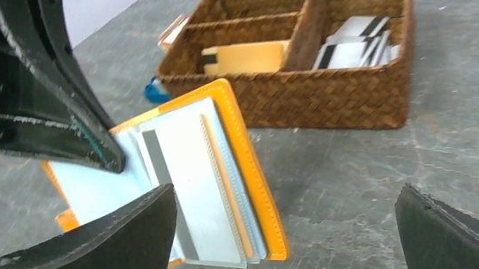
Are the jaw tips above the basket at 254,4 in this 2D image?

No.

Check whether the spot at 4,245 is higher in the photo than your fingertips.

No.

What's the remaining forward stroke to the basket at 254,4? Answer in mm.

I'd say 396 mm.

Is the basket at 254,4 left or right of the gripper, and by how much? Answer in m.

0.047 m to the left.

